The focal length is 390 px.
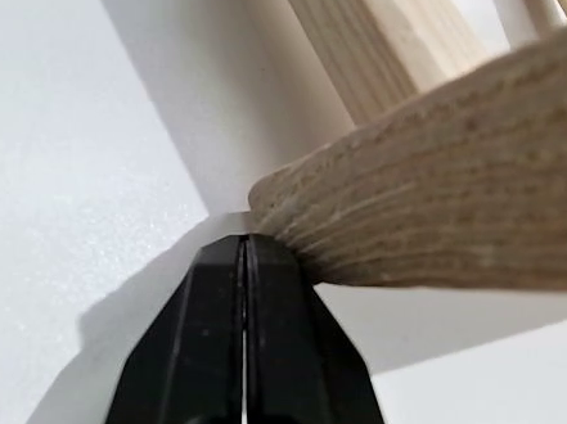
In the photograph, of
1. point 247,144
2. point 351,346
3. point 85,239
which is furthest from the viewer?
point 247,144

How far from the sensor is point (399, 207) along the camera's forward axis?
0.208ft

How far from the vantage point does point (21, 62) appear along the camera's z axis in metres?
0.094

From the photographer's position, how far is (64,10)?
0.104 meters

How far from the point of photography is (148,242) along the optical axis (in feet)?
0.308

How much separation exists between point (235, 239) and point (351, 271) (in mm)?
26

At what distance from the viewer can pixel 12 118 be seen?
0.089 metres

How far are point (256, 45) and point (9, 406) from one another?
11.9 cm

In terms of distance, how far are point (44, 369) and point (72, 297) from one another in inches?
0.62

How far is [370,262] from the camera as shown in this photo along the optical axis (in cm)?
7.1

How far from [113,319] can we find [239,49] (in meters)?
0.090

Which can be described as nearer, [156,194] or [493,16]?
[156,194]

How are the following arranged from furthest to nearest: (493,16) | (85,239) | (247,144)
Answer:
(493,16), (247,144), (85,239)

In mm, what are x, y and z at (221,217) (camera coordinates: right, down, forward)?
(-17, 2, 105)

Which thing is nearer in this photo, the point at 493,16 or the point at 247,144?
the point at 247,144

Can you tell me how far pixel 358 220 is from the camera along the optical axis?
6.9cm

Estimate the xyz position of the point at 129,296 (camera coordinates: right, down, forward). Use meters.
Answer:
(-0.036, 0.020, 0.088)

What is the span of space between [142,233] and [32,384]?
1.57 inches

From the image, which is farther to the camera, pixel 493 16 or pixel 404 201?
pixel 493 16

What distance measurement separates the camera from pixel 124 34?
0.360 ft

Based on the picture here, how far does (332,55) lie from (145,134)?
0.177 feet

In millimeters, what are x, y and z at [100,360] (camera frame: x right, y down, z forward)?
(-40, 33, 81)

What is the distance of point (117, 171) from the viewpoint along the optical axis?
96 millimetres
